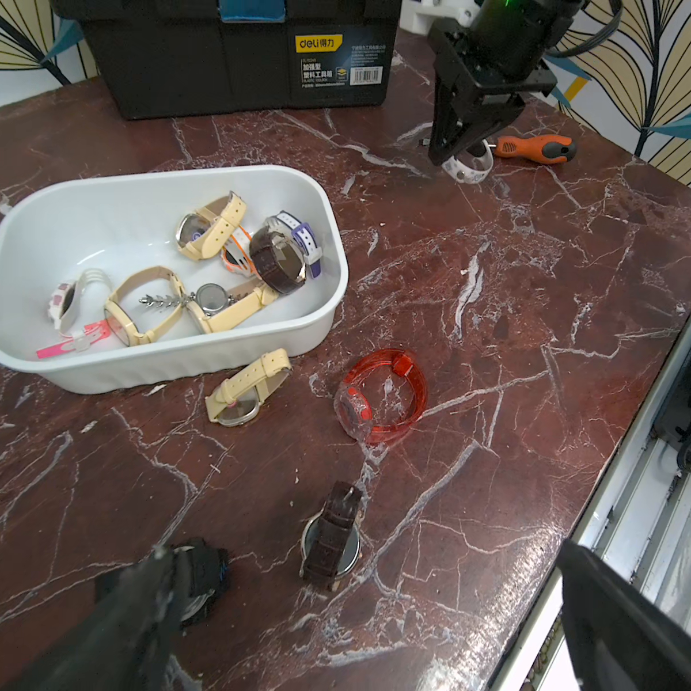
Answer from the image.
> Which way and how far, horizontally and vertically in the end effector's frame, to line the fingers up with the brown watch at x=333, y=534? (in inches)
Left: 0.8 inches, down: 3.8 inches.
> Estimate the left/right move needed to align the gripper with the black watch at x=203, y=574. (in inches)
Left: 3.6 inches.
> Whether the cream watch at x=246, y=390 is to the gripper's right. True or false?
False.
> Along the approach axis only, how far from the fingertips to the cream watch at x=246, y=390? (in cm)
17.2 centimetres.
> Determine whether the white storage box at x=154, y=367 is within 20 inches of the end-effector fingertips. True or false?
True.
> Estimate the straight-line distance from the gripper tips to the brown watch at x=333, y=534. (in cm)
13.0 centimetres.
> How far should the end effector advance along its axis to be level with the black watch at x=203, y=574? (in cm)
7.3 centimetres.
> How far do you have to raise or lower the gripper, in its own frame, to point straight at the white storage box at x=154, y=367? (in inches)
Down: 2.0 inches.
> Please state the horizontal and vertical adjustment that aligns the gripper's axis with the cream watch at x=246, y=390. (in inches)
Left: 3.5 inches, down: 2.6 inches.
